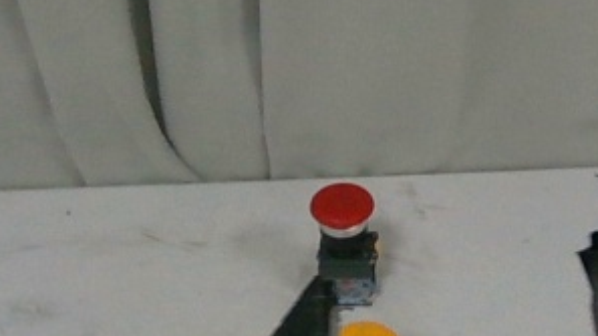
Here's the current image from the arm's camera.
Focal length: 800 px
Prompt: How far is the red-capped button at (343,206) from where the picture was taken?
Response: 18.7 in from the camera.

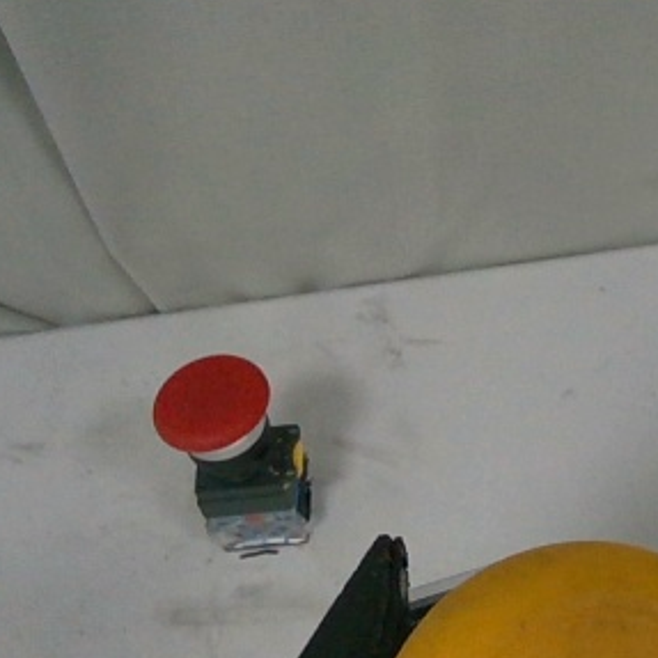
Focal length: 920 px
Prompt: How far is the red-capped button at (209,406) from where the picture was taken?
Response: 11.6 in from the camera.

